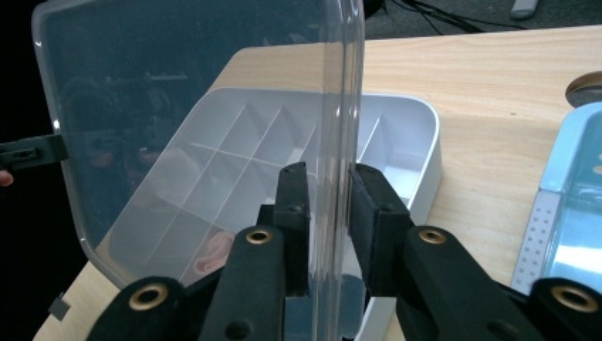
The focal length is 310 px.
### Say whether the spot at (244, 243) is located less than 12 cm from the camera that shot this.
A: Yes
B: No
A

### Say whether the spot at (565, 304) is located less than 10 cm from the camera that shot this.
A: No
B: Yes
B

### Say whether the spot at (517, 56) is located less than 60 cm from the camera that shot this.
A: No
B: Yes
B

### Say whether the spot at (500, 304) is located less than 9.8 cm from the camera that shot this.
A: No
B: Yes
B

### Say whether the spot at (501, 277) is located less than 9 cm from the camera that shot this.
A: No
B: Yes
A

